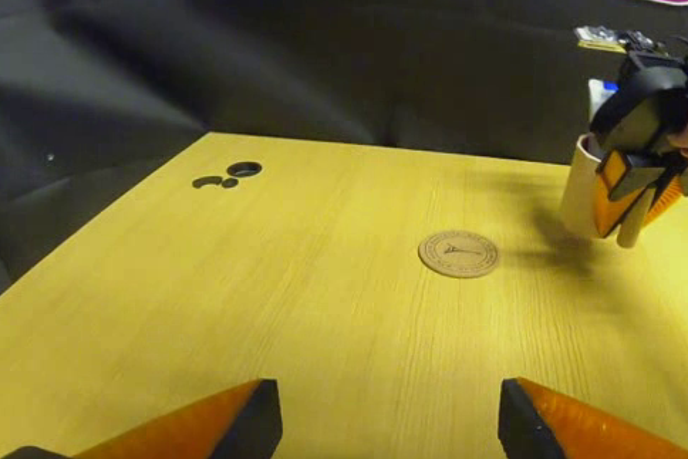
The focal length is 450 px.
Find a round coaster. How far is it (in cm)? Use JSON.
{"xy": [457, 250], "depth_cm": 50.4}
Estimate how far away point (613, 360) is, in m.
0.343
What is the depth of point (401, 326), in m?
0.388
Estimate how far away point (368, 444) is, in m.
0.269
